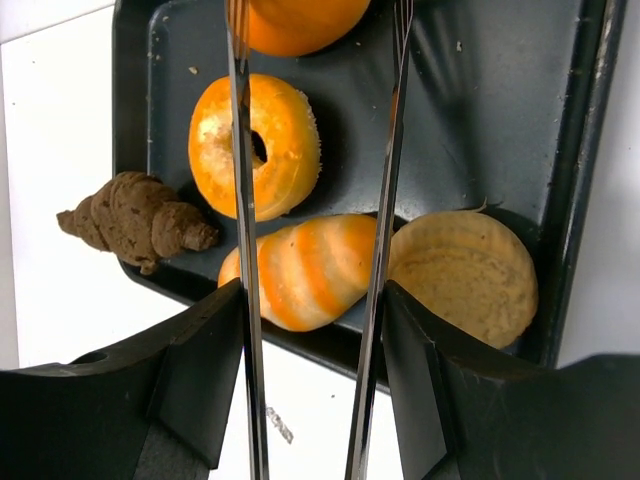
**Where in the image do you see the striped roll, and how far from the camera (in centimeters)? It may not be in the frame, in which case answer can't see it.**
(310, 268), 20.0 cm

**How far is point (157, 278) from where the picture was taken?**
Approx. 32.0 cm.

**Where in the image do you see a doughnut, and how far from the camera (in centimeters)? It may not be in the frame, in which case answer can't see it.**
(270, 140), 20.6 cm

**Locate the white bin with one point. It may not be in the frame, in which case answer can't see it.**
can't see it

